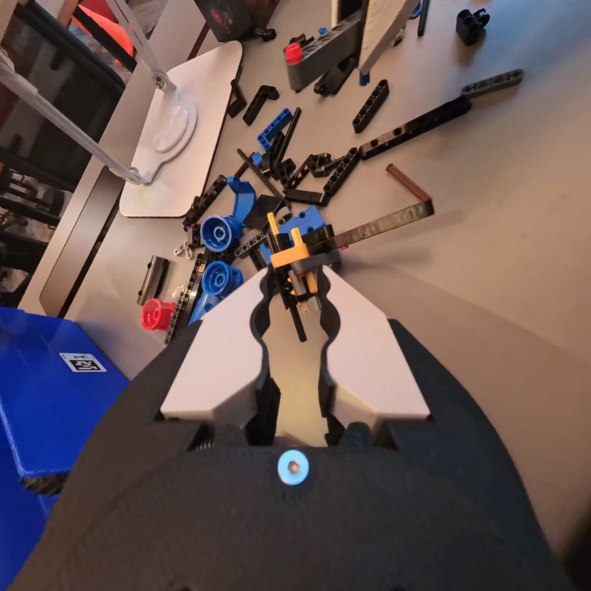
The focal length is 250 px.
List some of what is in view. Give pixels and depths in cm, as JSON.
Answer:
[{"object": "dark box", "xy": [223, 19], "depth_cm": 27.8}]

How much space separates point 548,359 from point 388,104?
0.649ft

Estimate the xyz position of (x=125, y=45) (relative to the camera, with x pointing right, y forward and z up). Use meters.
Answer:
(-1.493, 2.173, 2.191)

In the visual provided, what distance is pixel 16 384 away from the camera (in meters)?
0.182

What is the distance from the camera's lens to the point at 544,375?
12.1cm

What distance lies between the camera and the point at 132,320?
28.6cm

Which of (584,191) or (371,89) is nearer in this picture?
(584,191)

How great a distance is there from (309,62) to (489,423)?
12.5 cm

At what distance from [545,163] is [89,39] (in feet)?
13.342

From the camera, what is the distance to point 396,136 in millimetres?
173

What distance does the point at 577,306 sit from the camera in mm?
120

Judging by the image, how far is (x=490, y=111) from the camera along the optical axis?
6.15 inches

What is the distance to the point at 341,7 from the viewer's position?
95 millimetres

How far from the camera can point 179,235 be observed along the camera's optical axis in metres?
0.278

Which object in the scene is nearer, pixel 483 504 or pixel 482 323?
pixel 483 504

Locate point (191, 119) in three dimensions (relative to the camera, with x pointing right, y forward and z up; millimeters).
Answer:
(-125, 299, 211)

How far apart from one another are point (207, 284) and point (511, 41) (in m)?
0.271

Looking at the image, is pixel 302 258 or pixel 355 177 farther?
pixel 355 177
